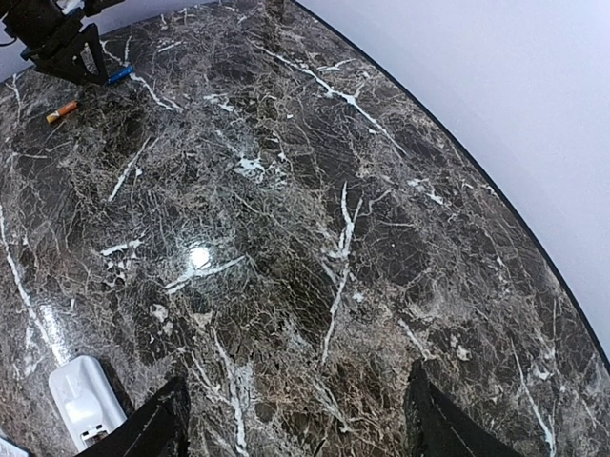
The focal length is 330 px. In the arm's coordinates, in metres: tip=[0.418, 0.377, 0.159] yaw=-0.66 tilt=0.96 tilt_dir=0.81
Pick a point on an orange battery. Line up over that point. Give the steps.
Orange battery: at (72, 105)
Where the gripper would land: (270, 394)
Gap right in the image ≈ -0.264 m
Gap up in the image ≈ 0.295 m
Image right, in the arm's axes = (cos(yaw), sin(yaw)) = (cos(-0.66), sin(-0.66)) = (0.790, -0.613)
Image up, in the arm's axes = (-sin(yaw), cos(yaw)) = (0.613, 0.790)
Move = gap right * image right + gap up * image up = -0.264 * (0.790, -0.613) + 0.295 * (0.613, 0.790) = (-0.028, 0.395) m
Target = tip + move = (0.418, 0.377) + (-0.028, 0.395) = (0.390, 0.772) m
Distance to move = sqrt((-0.028)^2 + 0.395^2) = 0.396 m
Lined up to begin with (within 0.02 m)? 0.396 >= 0.02, so no
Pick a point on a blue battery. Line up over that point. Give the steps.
Blue battery: at (126, 71)
Where the gripper would land: (270, 394)
Gap right in the image ≈ -0.210 m
Gap up in the image ≈ 0.361 m
Image right, in the arm's axes = (cos(yaw), sin(yaw)) = (cos(-0.66), sin(-0.66)) = (0.790, -0.613)
Image up, in the arm's axes = (-sin(yaw), cos(yaw)) = (0.613, 0.790)
Move = gap right * image right + gap up * image up = -0.210 * (0.790, -0.613) + 0.361 * (0.613, 0.790) = (0.055, 0.414) m
Target = tip + move = (0.418, 0.377) + (0.055, 0.414) = (0.473, 0.791) m
Distance to move = sqrt(0.055^2 + 0.414^2) = 0.418 m
Lined up to begin with (within 0.02 m)? 0.418 >= 0.02, so no
